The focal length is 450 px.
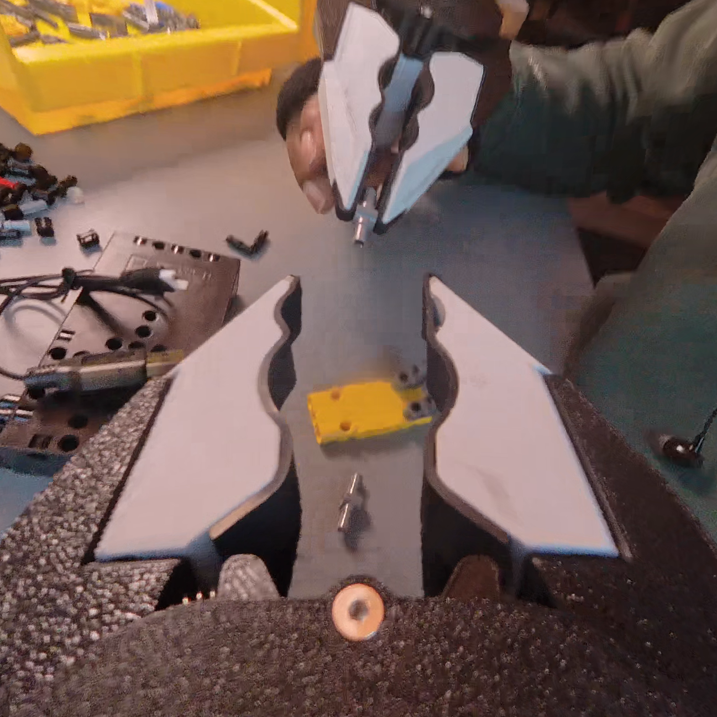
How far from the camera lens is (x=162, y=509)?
70 mm

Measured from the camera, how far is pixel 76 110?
25.9 cm

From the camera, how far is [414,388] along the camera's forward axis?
0.711 feet

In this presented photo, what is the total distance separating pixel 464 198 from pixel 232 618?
348mm

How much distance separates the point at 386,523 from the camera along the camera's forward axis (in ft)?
0.619

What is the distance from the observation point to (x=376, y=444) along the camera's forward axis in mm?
207

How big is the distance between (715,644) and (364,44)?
0.204 m

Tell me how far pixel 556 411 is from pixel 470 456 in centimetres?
2.2

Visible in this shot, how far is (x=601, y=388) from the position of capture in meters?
0.237

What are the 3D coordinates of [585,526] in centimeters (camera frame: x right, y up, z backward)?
(3.4, -2.4, -6.7)

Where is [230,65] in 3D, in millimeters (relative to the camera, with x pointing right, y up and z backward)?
(-88, 203, -297)

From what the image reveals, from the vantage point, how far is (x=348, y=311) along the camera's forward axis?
0.814 feet

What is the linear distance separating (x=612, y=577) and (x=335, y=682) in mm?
39

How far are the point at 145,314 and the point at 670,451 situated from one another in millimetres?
239

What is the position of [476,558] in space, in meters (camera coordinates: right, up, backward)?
(0.016, -0.027, -0.062)

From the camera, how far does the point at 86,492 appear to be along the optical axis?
73 mm

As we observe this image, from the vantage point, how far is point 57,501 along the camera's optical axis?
0.071 meters
